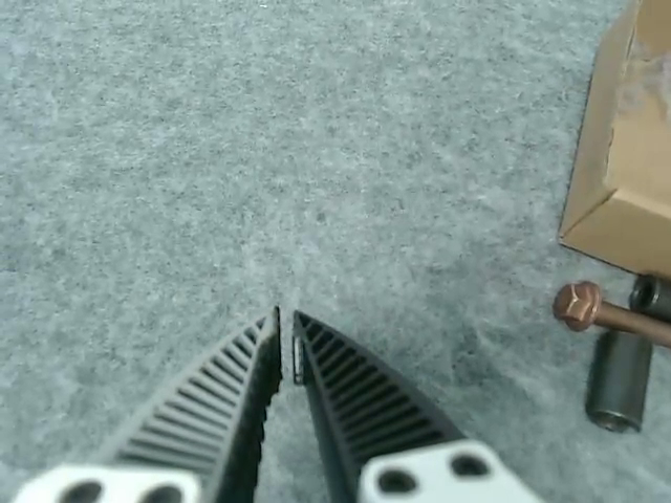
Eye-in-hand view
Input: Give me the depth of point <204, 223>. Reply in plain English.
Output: Maybe 201mm.
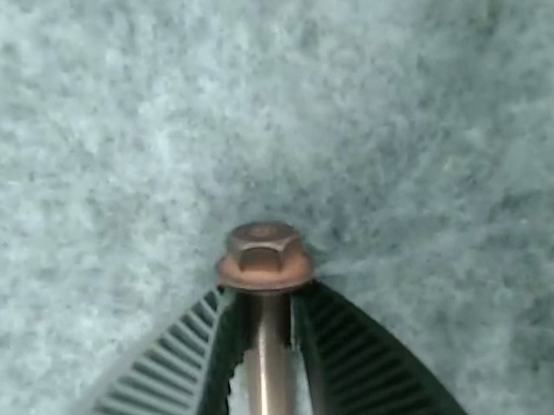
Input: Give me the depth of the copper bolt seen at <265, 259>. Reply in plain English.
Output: Maybe 109mm.
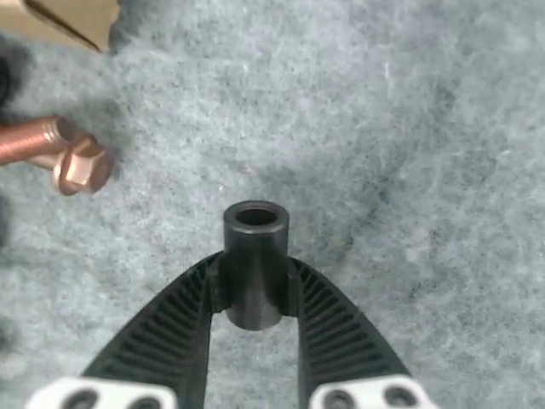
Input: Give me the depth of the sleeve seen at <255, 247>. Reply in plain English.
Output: Maybe 106mm.
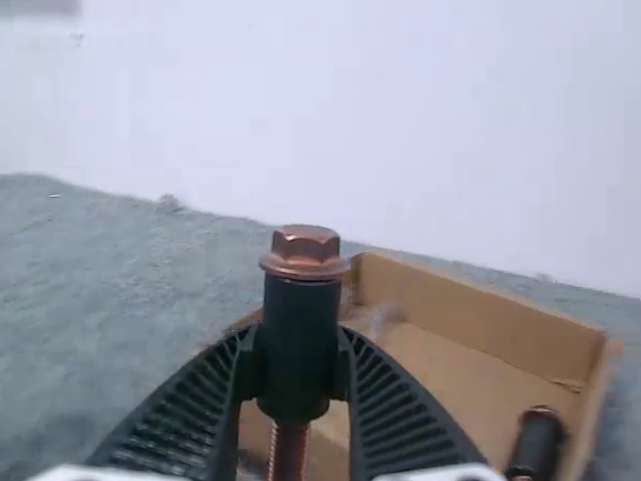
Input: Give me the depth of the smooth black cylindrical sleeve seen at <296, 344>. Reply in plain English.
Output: Maybe 116mm.
